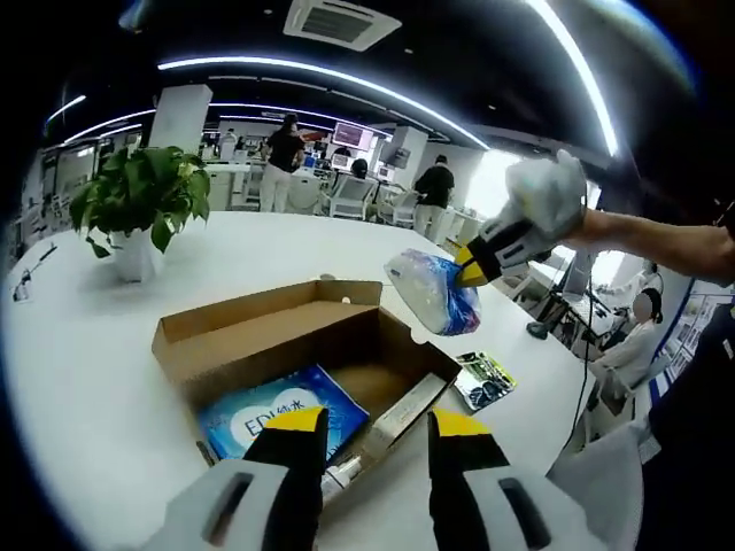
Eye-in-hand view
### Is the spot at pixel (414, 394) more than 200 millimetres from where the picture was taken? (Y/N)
Y

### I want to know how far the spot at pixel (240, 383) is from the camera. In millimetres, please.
About 217 millimetres from the camera.

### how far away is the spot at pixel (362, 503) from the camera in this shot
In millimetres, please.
Looks like 188 millimetres.

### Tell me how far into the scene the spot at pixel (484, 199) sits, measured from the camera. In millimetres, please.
4381 millimetres from the camera.

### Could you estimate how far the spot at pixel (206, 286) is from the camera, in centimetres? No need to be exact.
Its depth is about 41 centimetres.

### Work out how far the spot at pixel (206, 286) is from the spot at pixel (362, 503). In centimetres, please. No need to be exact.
Approximately 47 centimetres.

